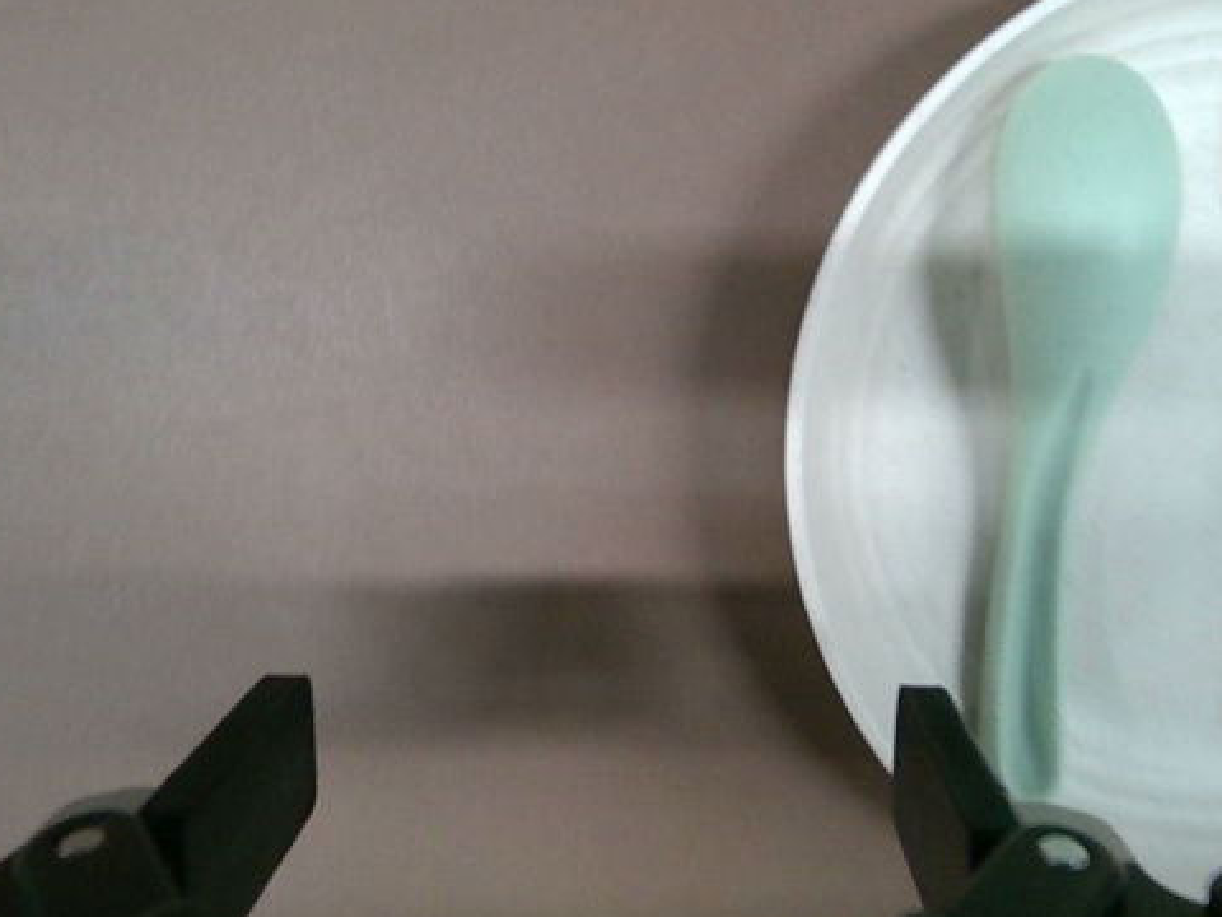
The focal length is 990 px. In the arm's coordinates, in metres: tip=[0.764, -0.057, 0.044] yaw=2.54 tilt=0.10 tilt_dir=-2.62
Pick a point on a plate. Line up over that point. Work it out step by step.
Plate: at (1182, 561)
Spot straight below the gripper: (610, 660)
Error right in the picture ≈ 0.124 m
Error up in the picture ≈ 0.017 m
Picture right, in the arm's axes = (cos(yaw), sin(yaw)) = (cos(2.54), sin(2.54)) = (-0.824, 0.566)
Picture up, in the arm's axes = (-sin(yaw), cos(yaw)) = (-0.566, -0.824)
Move = error right × picture right + error up × picture up = 0.124 × (-0.824, 0.566) + 0.017 × (-0.566, -0.824) = (-0.112, 0.056) m
Goal = tip + move = (0.764, -0.057) + (-0.112, 0.056) = (0.652, -0.001) m
Length of the move = √((-0.112)² + 0.056²) = 0.125 m
Lined up before moving (within 0.02 m)? 0.125 ≥ 0.02, so no
